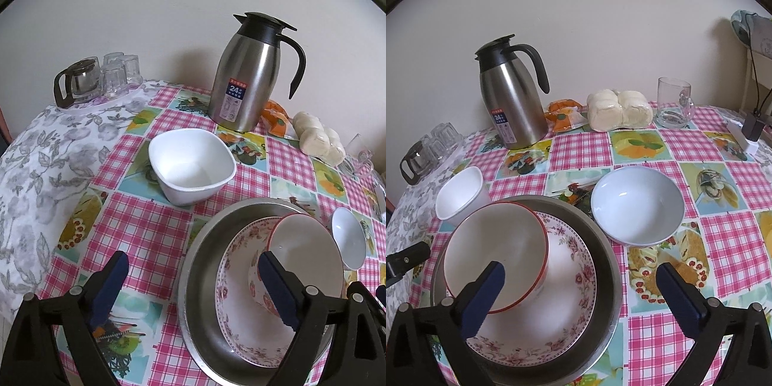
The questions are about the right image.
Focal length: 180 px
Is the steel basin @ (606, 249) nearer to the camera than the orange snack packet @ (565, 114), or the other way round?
The steel basin.
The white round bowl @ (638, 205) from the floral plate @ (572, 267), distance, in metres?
Approx. 0.124m.
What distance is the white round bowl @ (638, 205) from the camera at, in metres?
Approx. 0.245m.
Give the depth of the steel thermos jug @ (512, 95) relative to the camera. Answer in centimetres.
Approx. 33.2cm.
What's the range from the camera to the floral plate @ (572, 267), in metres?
Approx. 0.188m.
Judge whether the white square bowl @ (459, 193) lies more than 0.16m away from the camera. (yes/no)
Yes.
